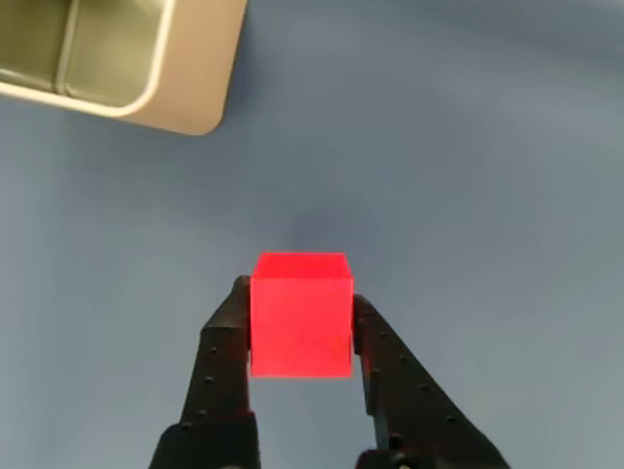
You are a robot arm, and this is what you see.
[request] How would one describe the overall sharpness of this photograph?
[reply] Slightly soft and blurry
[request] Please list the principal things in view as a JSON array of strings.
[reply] ["red cube", "black gripper fingers", "beige container", "blue-grey surface"]
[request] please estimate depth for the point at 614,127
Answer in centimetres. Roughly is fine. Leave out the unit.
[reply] 18
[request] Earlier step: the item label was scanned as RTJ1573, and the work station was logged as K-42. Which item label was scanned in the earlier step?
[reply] The item label scanned in the earlier step was RTJ1573.
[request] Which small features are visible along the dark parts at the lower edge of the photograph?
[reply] Small round holes
